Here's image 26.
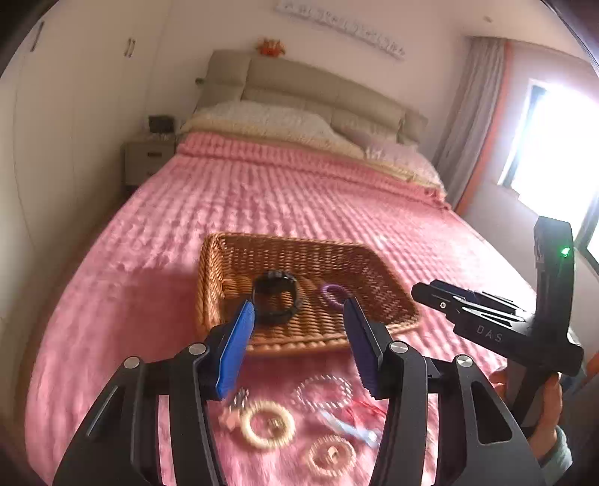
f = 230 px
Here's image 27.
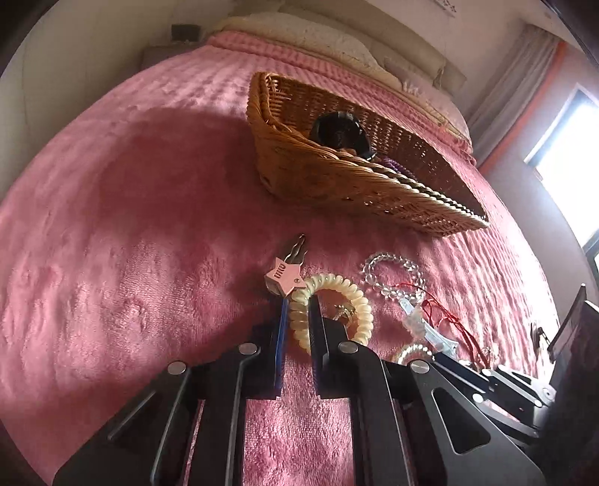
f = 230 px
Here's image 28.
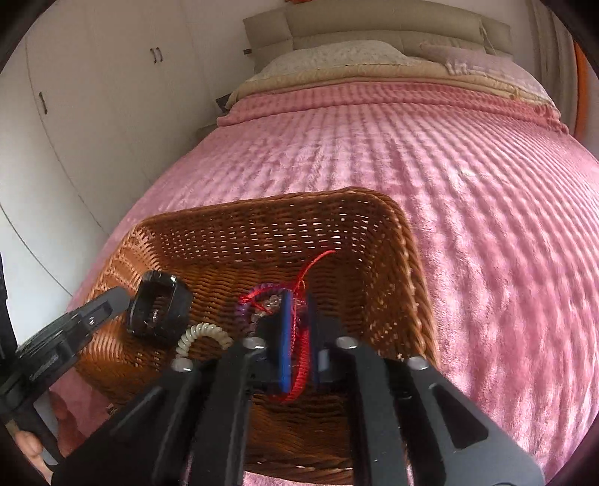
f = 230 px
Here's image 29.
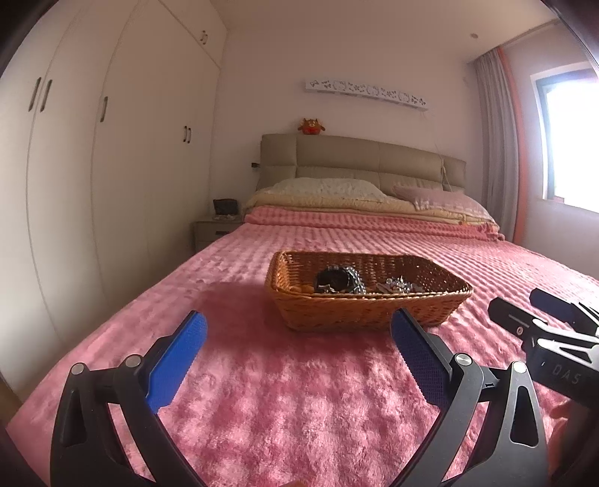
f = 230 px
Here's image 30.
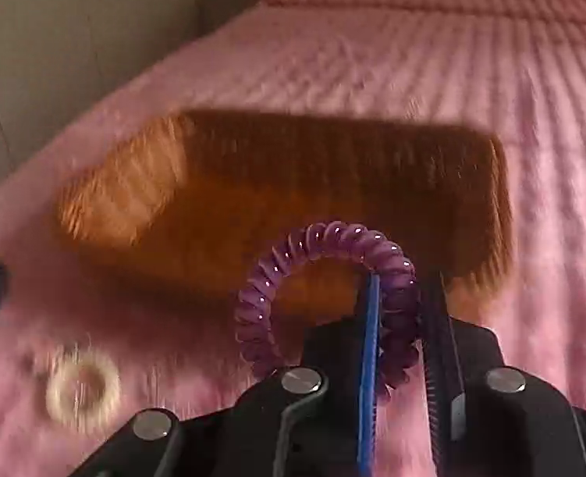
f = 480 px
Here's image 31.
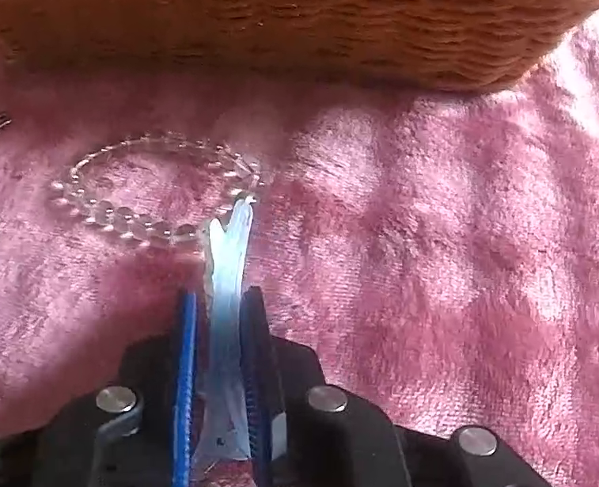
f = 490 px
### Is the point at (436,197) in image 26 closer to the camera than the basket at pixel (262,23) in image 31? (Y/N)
N

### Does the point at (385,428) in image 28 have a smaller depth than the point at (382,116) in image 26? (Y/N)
Y

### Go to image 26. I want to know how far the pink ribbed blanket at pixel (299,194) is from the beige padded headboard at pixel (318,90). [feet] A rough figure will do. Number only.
4

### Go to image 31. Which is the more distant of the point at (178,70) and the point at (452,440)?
point at (178,70)

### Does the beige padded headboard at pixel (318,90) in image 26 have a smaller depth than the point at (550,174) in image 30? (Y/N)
N

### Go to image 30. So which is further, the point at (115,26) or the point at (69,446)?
point at (115,26)

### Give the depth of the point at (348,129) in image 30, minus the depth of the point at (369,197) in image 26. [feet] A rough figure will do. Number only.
-2

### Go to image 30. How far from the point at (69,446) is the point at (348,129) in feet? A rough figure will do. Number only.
1

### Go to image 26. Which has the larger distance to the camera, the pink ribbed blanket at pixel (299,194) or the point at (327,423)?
pink ribbed blanket at pixel (299,194)

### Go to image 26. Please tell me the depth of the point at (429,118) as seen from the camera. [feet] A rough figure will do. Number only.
6

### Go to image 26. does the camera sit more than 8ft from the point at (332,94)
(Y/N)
N

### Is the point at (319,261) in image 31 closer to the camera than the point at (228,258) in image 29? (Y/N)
Y

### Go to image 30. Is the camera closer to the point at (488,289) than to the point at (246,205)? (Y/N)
Y

